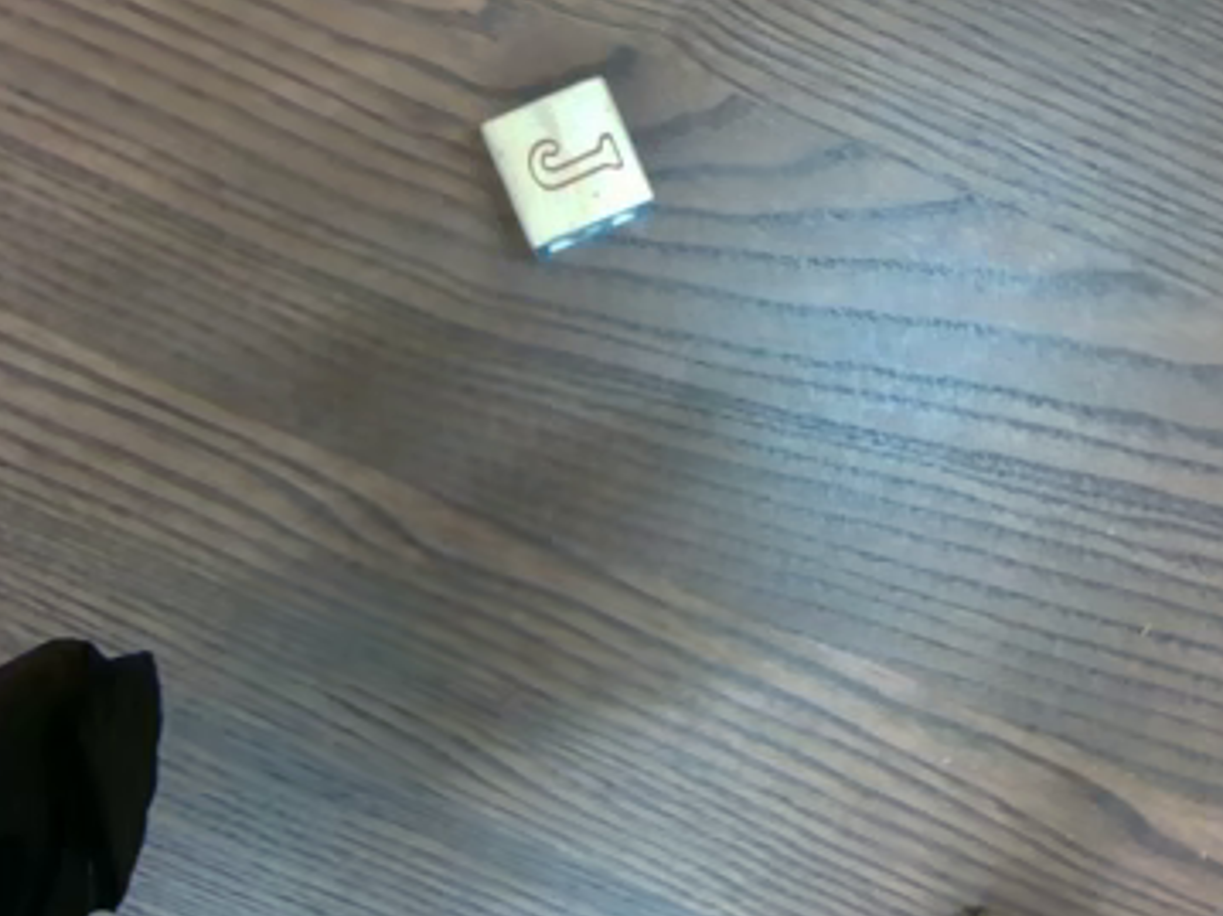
### Edge to edge, how wide is the pale wooden cube at (560, 144)? A rough figure will do. Answer in a sentence.
I'd say 0.03m.

